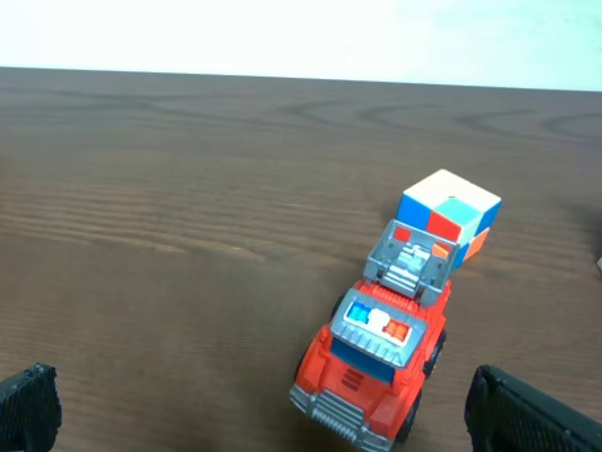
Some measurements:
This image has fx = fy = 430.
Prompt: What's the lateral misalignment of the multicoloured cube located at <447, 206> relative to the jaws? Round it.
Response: The left/right gap between the gripper fingers and the multicoloured cube located at <447, 206> measures 13 cm right.

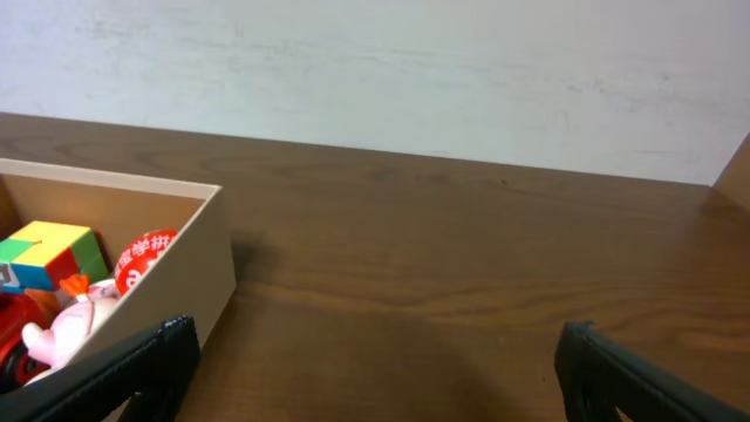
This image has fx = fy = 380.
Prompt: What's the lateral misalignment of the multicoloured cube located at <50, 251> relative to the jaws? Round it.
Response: The left/right gap between the gripper fingers and the multicoloured cube located at <50, 251> measures 24 cm left.

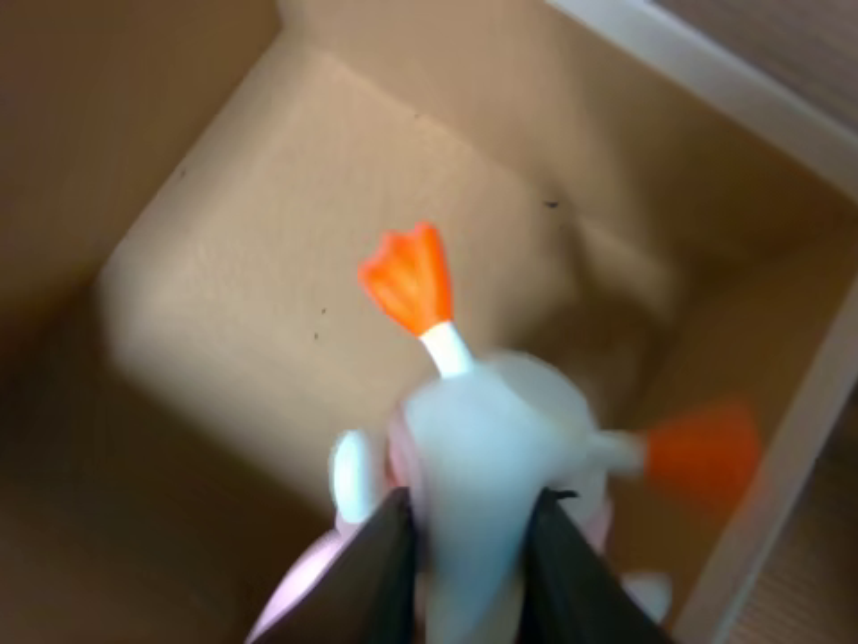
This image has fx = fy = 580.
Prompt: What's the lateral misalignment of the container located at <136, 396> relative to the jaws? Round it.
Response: The left/right gap between the gripper fingers and the container located at <136, 396> measures 11 cm left.

